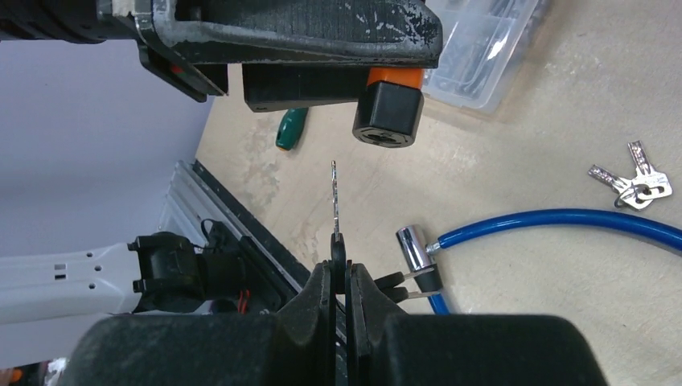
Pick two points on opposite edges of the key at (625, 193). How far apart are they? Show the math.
Physical size ≈ 3.4 cm
Endpoints: (604, 169), (640, 210)
Apparent size = √((640 - 604)² + (210 - 169)²) = 55 px
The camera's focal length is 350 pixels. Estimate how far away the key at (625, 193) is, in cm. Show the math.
Depth = focal length × physical size / apparent size = 350 × 3.4 / 55 = 21.6 cm
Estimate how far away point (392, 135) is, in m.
0.12
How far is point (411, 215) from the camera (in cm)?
34.0
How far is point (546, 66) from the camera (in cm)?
27.4
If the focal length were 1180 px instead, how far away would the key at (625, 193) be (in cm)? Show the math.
Depth = focal length × physical size / apparent size = 1180 × 3.4 / 55 = 72.9 cm
